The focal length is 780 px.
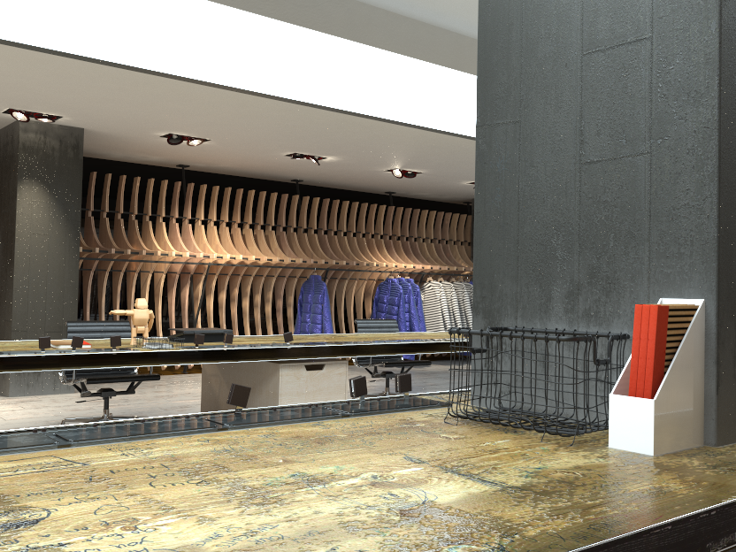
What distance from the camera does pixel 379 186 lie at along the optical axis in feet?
40.2

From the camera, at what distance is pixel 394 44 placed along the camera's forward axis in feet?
15.1

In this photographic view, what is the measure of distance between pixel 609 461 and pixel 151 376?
4.43m

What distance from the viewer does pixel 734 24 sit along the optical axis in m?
2.08

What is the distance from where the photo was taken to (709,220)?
80.1 inches

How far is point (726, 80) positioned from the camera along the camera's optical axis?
80.7 inches

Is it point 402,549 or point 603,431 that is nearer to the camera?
point 402,549

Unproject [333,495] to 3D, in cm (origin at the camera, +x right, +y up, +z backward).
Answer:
(-6, -41, -147)

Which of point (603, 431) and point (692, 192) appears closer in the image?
point (692, 192)

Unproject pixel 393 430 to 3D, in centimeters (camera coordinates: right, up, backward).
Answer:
(7, -43, -218)

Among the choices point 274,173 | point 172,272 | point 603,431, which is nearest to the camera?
point 603,431

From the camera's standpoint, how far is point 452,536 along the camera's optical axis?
4.06 ft

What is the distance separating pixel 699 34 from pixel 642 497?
1.27 m

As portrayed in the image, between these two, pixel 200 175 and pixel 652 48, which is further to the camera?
pixel 200 175

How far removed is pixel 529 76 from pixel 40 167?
6.77 meters

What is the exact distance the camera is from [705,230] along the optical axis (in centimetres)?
204

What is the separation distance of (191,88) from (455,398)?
14.9 feet

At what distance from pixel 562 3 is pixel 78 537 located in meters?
2.05

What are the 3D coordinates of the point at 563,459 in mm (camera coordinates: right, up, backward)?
(457, -430, -1828)

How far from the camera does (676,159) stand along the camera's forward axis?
83.3 inches

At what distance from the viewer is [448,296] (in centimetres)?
1225

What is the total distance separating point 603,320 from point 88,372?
180 inches

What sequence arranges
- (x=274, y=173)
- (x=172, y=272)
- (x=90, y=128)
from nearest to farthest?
(x=90, y=128) → (x=172, y=272) → (x=274, y=173)
